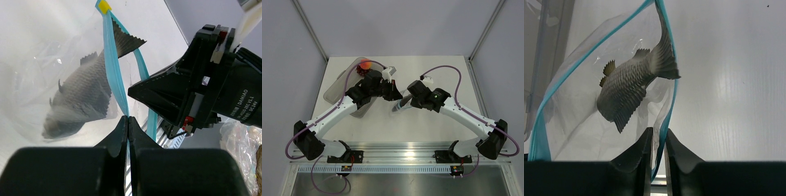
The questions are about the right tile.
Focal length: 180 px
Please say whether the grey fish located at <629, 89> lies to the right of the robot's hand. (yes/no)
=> No
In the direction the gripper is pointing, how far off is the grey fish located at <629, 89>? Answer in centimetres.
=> 3.3
